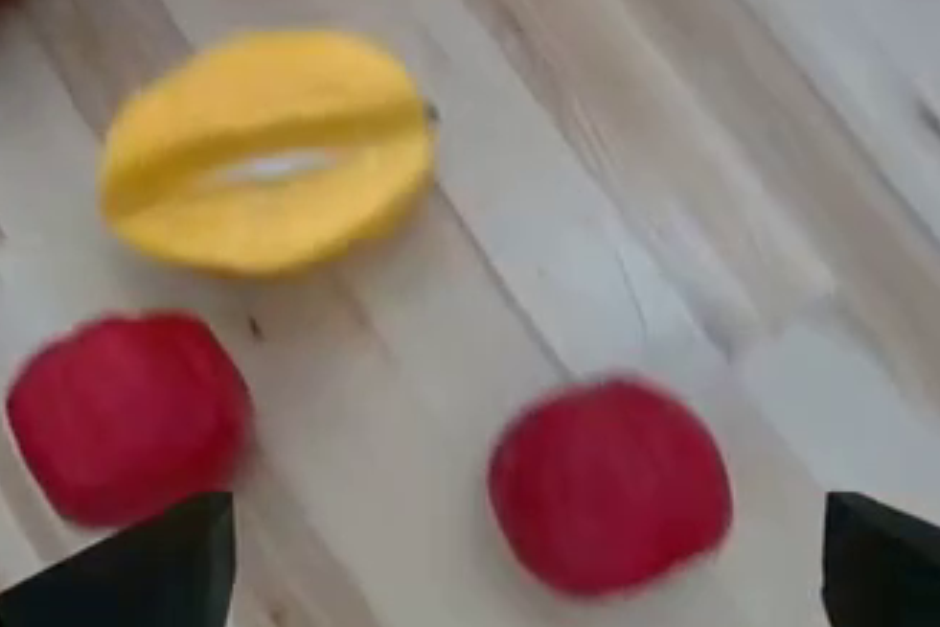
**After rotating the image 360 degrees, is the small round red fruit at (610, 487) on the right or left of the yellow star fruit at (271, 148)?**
right

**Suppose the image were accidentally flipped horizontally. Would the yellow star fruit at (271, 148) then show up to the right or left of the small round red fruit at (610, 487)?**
right

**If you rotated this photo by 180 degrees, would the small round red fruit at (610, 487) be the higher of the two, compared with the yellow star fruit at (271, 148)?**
yes

